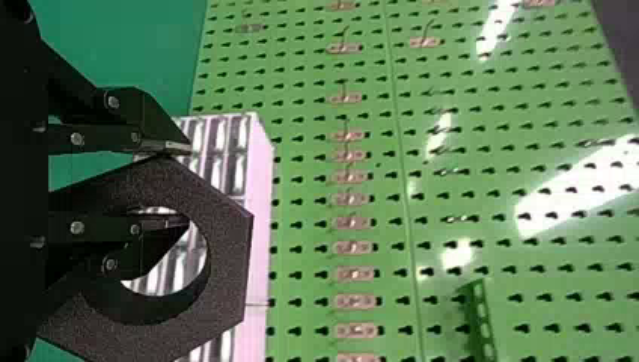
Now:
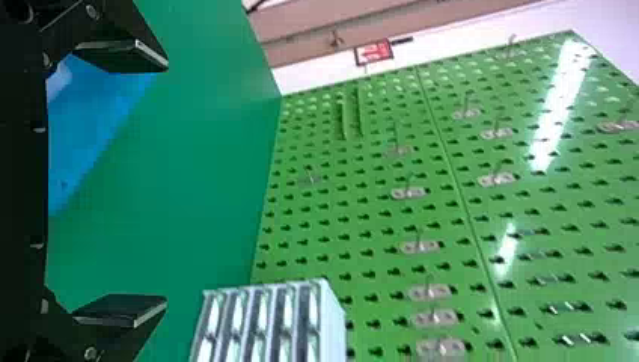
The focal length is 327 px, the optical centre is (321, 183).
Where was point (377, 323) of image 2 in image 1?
[301, 158]
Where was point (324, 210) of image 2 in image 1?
[261, 59]
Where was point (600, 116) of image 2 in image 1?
out of view
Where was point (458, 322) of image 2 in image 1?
[366, 158]
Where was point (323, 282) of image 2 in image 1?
[253, 115]
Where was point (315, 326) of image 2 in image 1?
[244, 148]
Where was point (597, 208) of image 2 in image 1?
[499, 76]
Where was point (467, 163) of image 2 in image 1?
[402, 25]
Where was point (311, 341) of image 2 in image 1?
[239, 159]
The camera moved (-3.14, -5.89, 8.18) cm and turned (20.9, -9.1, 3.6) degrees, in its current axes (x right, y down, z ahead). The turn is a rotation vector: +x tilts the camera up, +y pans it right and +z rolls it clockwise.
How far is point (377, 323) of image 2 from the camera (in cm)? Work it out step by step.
Same point in image 1: (301, 158)
Lens distortion: small
Corrected for the turn = (301, 158) rotated by (-20.9, 9.1, -3.6) degrees = (356, 280)
Shift in y = 280 - 323 = -43 px
Pixels from centre = 280 - 183 = 97 px
Depth = (focal length * move down - pixels from centre * move ahead) / shift = (327 * (-5.89) - 97 * 8.18) / (-43) = (-1926.03 - 793.46) / (-43) = -2719.49 / (-43) = 63.2 cm
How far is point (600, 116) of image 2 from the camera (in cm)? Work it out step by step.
Same point in image 1: out of view, so can't triangulate
Depth by eye ~ 78.6 cm
